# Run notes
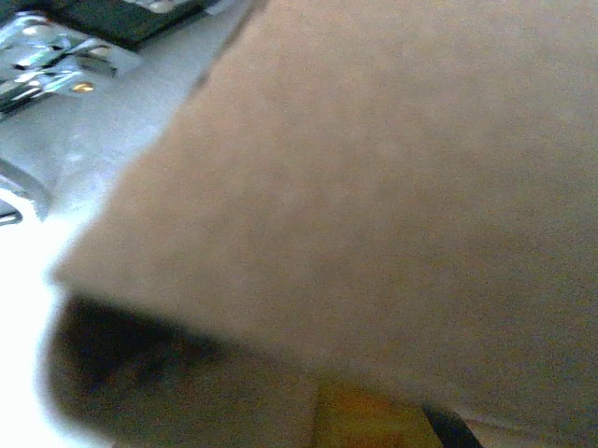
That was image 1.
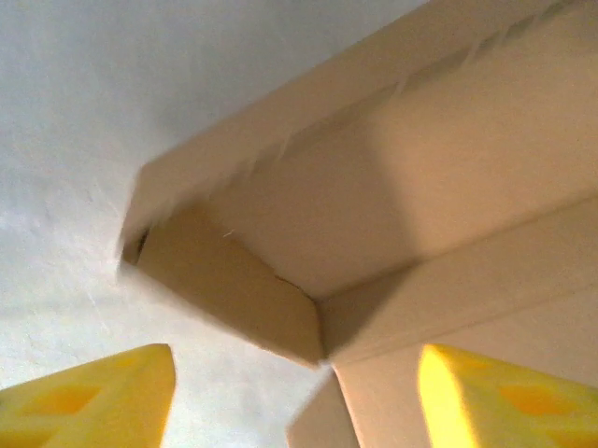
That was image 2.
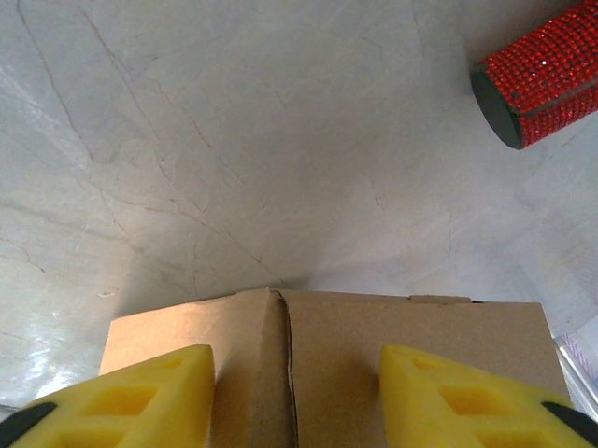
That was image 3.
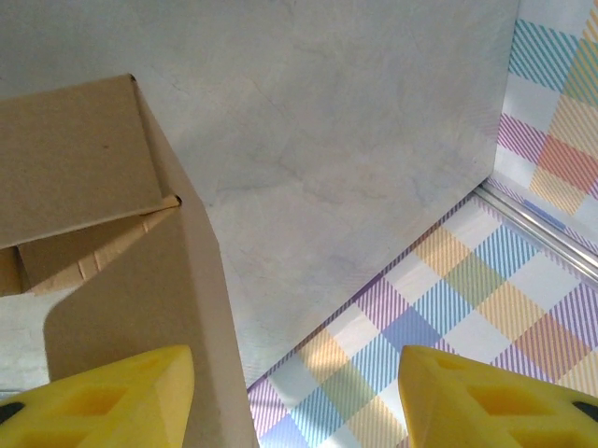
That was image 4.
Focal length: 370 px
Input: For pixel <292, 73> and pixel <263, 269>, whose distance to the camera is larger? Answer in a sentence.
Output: Pixel <263, 269> sits farther back.
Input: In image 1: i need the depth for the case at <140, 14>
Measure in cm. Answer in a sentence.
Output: The camera is 9.2 cm from the case at <140, 14>.
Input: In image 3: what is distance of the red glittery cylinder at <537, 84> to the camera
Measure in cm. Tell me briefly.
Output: 12.6 cm from the camera.
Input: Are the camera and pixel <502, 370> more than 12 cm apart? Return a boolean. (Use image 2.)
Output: false
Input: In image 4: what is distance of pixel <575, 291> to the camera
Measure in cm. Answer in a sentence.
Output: It's about 69.4 cm away.
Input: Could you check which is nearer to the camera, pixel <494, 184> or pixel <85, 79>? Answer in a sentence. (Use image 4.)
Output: The closer one is pixel <85, 79>.
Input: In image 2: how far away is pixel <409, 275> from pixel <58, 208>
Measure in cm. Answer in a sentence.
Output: They're about 17.5 cm apart.
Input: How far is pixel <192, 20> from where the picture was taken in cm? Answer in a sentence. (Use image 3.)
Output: It's roughly 11.2 cm from the lens.
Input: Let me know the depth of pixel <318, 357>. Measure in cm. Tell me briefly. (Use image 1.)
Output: Around 8.4 cm.
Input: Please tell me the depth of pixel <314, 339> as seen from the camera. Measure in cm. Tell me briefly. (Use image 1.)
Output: Looks like 8.4 cm.
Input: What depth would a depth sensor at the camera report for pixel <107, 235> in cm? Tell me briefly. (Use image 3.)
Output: Somewhere near 17.8 cm.
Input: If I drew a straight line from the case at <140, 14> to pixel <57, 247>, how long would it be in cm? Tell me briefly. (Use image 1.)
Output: 10.3 cm or so.
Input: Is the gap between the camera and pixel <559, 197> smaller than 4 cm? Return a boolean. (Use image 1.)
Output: false
